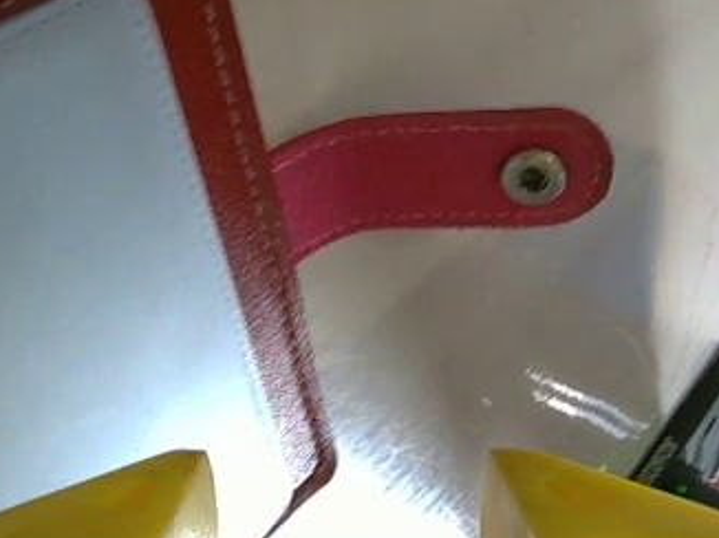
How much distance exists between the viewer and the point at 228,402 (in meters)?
0.130

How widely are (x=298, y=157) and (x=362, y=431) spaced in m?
0.068

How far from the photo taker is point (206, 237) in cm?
11.3

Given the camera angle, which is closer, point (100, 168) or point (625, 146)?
point (100, 168)

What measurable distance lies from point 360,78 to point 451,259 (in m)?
0.055

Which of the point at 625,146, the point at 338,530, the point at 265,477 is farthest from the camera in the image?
the point at 625,146

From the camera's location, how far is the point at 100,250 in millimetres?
100

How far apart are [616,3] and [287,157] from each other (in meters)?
0.112

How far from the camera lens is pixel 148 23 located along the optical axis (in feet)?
0.316

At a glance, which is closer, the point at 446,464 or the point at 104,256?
the point at 104,256

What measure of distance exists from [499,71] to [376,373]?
64 millimetres

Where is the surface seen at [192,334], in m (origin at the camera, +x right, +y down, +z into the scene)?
(-0.022, 0.008, 0.117)

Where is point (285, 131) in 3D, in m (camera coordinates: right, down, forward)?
(-0.011, -0.021, 0.128)

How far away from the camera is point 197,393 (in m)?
0.123

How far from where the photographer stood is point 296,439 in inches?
6.04

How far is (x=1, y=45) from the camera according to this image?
0.085 metres

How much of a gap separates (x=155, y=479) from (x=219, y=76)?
0.050 m

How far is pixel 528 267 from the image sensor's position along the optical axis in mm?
211

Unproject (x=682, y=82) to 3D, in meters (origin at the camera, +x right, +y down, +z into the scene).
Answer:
(0.095, -0.055, 0.253)

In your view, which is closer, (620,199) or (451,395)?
(451,395)

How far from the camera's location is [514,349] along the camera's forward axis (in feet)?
0.722

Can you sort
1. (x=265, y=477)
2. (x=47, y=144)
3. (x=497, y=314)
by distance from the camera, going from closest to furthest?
(x=47, y=144), (x=265, y=477), (x=497, y=314)
